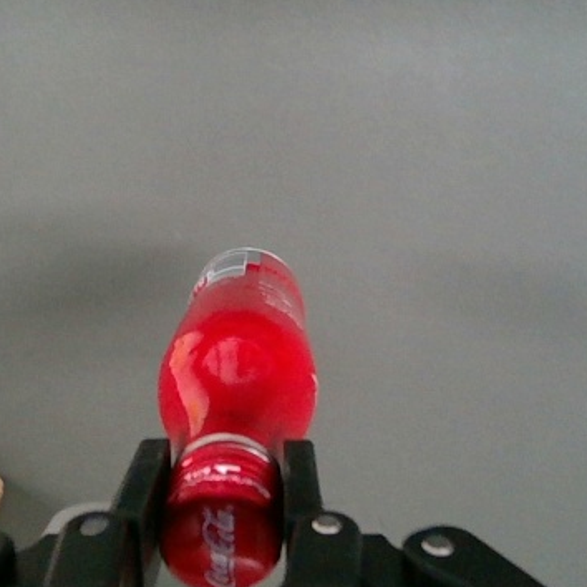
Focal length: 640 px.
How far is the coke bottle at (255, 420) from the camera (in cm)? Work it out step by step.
Physical size ≈ 4.1 cm
Edges: (163, 420), (310, 420)
Apparent size = 310 - 163 = 147 px
Distance = focal length · physical size / apparent size = 640 · 4.1 / 147 = 17.9 cm
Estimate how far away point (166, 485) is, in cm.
14.2
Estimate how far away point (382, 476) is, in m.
0.604
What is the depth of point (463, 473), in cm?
60.4
